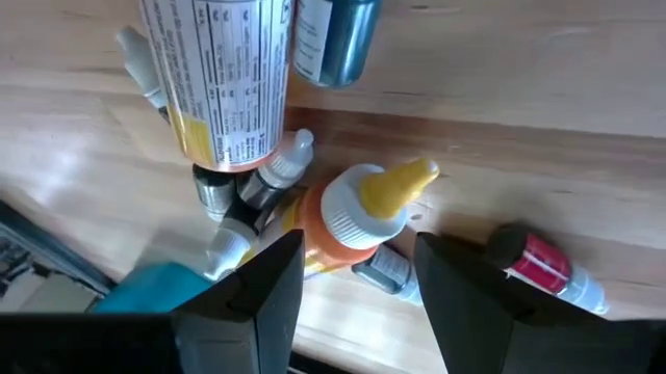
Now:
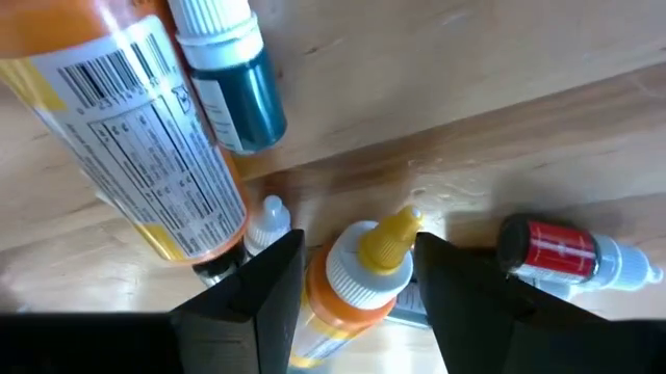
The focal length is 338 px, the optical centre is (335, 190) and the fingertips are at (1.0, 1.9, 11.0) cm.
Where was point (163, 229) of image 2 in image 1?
[207, 129]
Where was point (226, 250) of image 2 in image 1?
[247, 169]
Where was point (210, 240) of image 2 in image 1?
[244, 154]
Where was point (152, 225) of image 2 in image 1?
[198, 122]
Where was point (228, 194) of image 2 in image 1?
[277, 116]
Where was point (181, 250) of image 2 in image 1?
[212, 155]
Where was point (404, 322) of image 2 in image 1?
[371, 281]
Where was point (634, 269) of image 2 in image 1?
[590, 299]
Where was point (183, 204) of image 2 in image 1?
[239, 112]
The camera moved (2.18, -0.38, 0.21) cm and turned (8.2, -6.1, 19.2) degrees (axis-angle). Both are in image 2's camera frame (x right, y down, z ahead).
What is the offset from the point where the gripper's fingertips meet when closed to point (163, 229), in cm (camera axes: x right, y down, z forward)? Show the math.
Same point in image 1: (207, 129)
Lens distortion: small
With the camera's turn undone = (207, 129) rotated by (-8.2, 6.1, -19.2) degrees = (242, 216)
Parallax in x = 242 - 163 = 79 px
Pixels from centre = 242 - 335 = -93 px
Depth = (focal length × move right - pixels from centre × move ahead) / parallax = (338 × 2.18 - (-93) × 0.21) / 79 = (736.84 - (-19.53)) / 79 = 756.37 / 79 = 9.6 cm
Right of the camera = (x - centre x) × depth / focal length = (163 - 335) × 9.6 / 338 = -4.9 cm
Down from the camera = (y - centre y) × depth / focal length = (229 - 190) × 9.6 / 338 = 1.1 cm
From the fingertips = (right, down, depth) - fingertips = (-4.9, 1.1, 9.6) - (1.0, 1.9, 11.0) = (-5.9, -0.8, -1.4) cm
Between the fingers? no
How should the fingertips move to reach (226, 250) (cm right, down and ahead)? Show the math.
Same point in image 1: (247, 169)
Lens distortion: small
With the camera's turn undone = (247, 169) rotated by (-8.2, 6.1, -19.2) degrees = (289, 240)
Parallax in x = 289 - 226 = 63 px
Pixels from centre = 289 - 335 = -46 px
Depth = (focal length × move right - pixels from centre × move ahead) / parallax = (338 × 2.18 - (-46) × 0.21) / 63 = (736.84 - (-9.66)) / 63 = 746.5 / 63 = 11.8 cm
Right of the camera = (x - centre x) × depth / focal length = (226 - 335) × 11.8 / 338 = -3.8 cm
Down from the camera = (y - centre y) × depth / focal length = (250 - 190) × 11.8 / 338 = 2.1 cm
From the fingertips = (right, down, depth) - fingertips = (-3.8, 2.1, 11.8) - (1.0, 1.9, 11.0) = (-4.8, 0.2, 0.8) cm
Between the fingers? maybe
